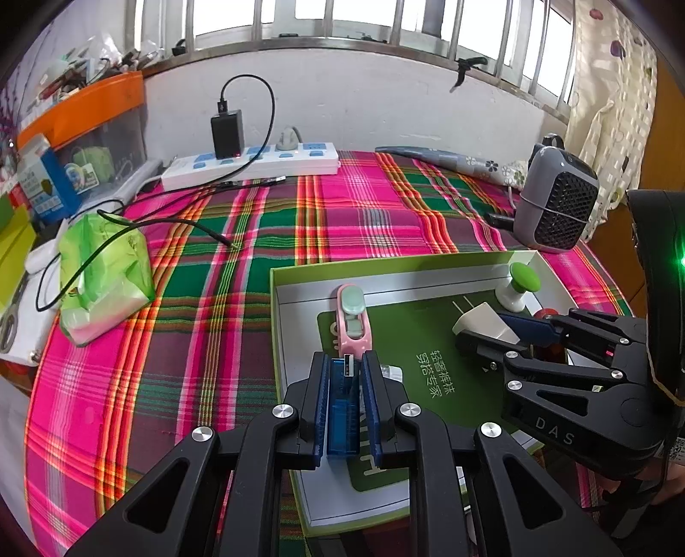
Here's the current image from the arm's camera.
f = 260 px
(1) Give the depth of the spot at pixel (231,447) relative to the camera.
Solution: 63 millimeters
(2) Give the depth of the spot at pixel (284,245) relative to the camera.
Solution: 224 millimeters
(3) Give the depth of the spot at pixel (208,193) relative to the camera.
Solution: 290 millimeters
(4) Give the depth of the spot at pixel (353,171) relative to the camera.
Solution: 349 millimeters
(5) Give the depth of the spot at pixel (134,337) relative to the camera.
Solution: 152 millimeters
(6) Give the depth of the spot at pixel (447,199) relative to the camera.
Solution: 319 millimeters
